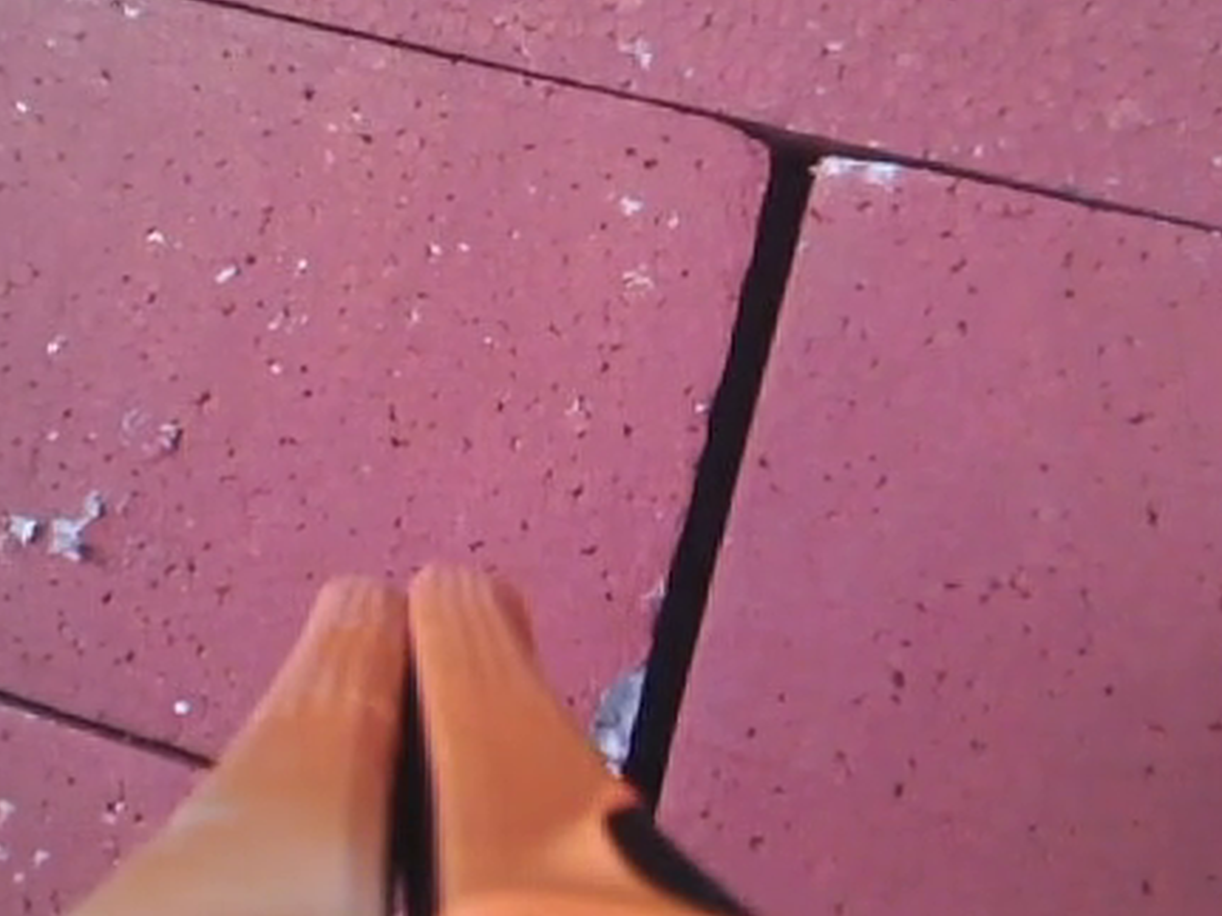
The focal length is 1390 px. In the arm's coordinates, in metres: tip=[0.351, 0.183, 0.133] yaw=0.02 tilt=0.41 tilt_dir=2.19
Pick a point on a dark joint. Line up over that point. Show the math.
Dark joint: pixel (721, 438)
Spot straight below the gripper: (556, 499)
Offset right in the picture ≈ 0.025 m
Offset up in the picture ≈ 0.010 m
Picture right, in the arm's axes = (cos(yaw), sin(yaw)) = (cos(0.02), sin(0.02)) = (1.000, 0.020)
Picture up, in the arm's axes = (-sin(yaw), cos(yaw)) = (-0.020, 1.000)
Move = offset right × picture right + offset up × picture up = 0.025 × (1.000, 0.020) + 0.010 × (-0.020, 1.000) = (0.025, 0.011) m
Target = tip + move = (0.351, 0.183) + (0.025, 0.011) = (0.376, 0.194) m
Distance to move = √(0.025² + 0.011²) = 0.027 m
Lined up to begin with (within 0.02 m)? 0.027 ≥ 0.02, so no
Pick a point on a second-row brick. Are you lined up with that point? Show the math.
Second-row brick: pixel (171, 282)
Spot straight below the gripper: (556, 499)
Offset right in the picture ≈ -0.064 m
Offset up in the picture ≈ 0.032 m
Picture right, in the arm's axes = (cos(yaw), sin(yaw)) = (cos(0.02), sin(0.02)) = (1.000, 0.020)
Picture up, in the arm's axes = (-sin(yaw), cos(yaw)) = (-0.020, 1.000)
Move = offset right × picture right + offset up × picture up = -0.064 × (1.000, 0.020) + 0.032 × (-0.020, 1.000) = (-0.065, 0.031) m
Target = tip + move = (0.351, 0.183) + (-0.065, 0.031) = (0.286, 0.214) m
Distance to move = √((-0.065)² + 0.031²) = 0.072 m
Lined up (within 0.02 m)? 0.072 ≥ 0.02, so no
